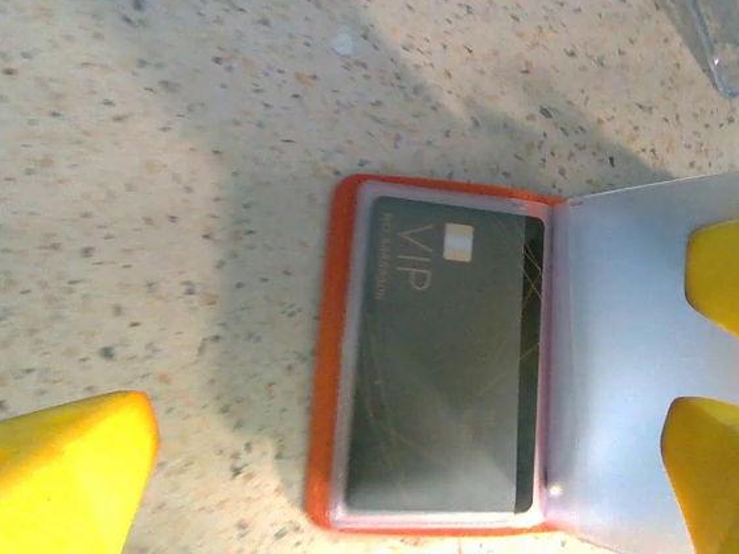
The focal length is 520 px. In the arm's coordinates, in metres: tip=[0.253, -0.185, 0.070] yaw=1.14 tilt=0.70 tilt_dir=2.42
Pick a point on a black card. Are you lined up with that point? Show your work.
Black card: at (440, 369)
Spot straight below the gripper: (365, 395)
Error right in the image ≈ 0.021 m
Error up in the image ≈ 0.006 m
Image right, in the arm's axes = (cos(yaw), sin(yaw)) = (cos(1.14), sin(1.14)) = (0.418, 0.909)
Image up, in the arm's axes = (-sin(yaw), cos(yaw)) = (-0.909, 0.418)
Move = error right × image right + error up × image up = 0.021 × (0.418, 0.909) + 0.006 × (-0.909, 0.418) = (0.003, 0.022) m
Goal = tip + move = (0.253, -0.185) + (0.003, 0.022) = (0.256, -0.163) m
Distance to move = √(0.003² + 0.022²) = 0.022 m
Lined up (within 0.02 m)? 0.022 ≥ 0.02, so no
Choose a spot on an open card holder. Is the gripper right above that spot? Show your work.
Open card holder: at (323, 356)
Spot straight below the gripper: (365, 395)
Error right in the image ≈ -0.011 m
Error up in the image ≈ 0.010 m
Image right, in the arm's axes = (cos(yaw), sin(yaw)) = (cos(1.14), sin(1.14)) = (0.418, 0.909)
Image up, in the arm's axes = (-sin(yaw), cos(yaw)) = (-0.909, 0.418)
Move = error right × image right + error up × image up = -0.011 × (0.418, 0.909) + 0.010 × (-0.909, 0.418) = (-0.014, -0.006) m
Goal = tip + move = (0.253, -0.185) + (-0.014, -0.006) = (0.239, -0.191) m
Distance to move = √((-0.014)² + (-0.006)²) = 0.015 m
Lined up (within 0.02 m)? 0.015 < 0.02, so yes
